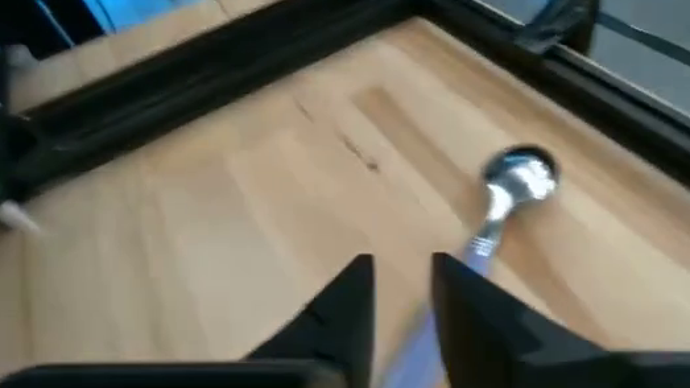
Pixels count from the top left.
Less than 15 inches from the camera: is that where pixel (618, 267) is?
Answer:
yes
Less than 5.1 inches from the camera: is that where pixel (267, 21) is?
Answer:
no
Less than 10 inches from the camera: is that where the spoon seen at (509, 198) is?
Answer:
yes
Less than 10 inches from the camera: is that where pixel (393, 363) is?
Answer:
yes
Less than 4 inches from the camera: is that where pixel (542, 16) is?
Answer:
no
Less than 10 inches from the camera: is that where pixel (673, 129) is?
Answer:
yes
